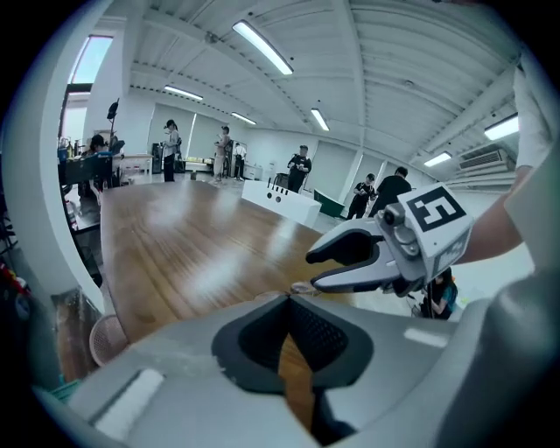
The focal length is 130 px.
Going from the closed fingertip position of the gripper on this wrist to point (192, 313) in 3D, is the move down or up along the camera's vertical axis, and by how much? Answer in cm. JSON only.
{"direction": "down", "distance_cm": 6.3}

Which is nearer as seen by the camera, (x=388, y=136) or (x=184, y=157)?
(x=388, y=136)

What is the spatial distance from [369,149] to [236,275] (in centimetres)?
521.5

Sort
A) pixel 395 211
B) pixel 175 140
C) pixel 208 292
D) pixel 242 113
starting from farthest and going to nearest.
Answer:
pixel 242 113
pixel 175 140
pixel 208 292
pixel 395 211

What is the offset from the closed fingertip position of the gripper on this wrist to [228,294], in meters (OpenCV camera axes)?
(-0.094, 0.053, 0.077)

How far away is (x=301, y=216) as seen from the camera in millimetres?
2173

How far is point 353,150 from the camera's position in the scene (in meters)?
3.820

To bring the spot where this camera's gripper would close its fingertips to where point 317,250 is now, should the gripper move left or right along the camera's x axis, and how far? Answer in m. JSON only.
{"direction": "right", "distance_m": 0.039}

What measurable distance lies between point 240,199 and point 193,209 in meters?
0.269

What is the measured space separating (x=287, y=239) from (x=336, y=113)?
3.928 m

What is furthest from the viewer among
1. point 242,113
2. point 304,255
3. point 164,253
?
point 242,113

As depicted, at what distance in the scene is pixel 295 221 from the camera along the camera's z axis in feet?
1.937

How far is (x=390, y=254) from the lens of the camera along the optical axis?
121mm

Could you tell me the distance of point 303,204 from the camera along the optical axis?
2.117 meters

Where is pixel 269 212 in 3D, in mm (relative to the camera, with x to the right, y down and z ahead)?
(-61, -70, 611)

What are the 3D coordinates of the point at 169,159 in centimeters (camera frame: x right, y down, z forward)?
(-256.6, -152.9, 224.3)

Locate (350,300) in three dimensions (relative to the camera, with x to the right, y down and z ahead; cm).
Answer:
(14.4, 15.7, 24.3)

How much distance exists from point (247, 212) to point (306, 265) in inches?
12.96

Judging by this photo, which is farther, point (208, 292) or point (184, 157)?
point (184, 157)

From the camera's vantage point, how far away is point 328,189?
4.505 metres

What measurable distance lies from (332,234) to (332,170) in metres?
4.871

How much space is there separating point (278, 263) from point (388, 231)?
226mm

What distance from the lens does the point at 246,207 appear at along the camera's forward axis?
1.861 ft

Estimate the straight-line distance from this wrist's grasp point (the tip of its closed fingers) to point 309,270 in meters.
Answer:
0.210

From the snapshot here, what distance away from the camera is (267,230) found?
16.90 inches

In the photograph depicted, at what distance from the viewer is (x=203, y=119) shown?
3.838m

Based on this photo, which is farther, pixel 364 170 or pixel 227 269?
pixel 364 170
